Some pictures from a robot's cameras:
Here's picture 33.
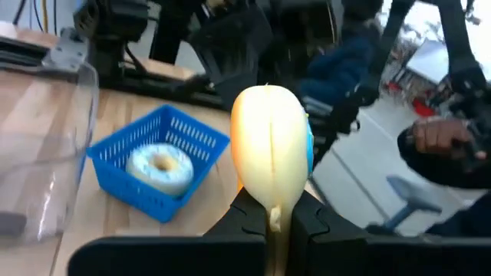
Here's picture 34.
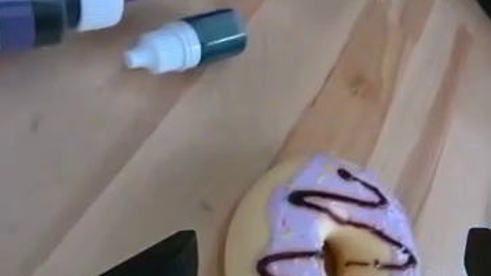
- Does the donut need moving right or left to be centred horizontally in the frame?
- left
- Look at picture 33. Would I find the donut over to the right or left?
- left
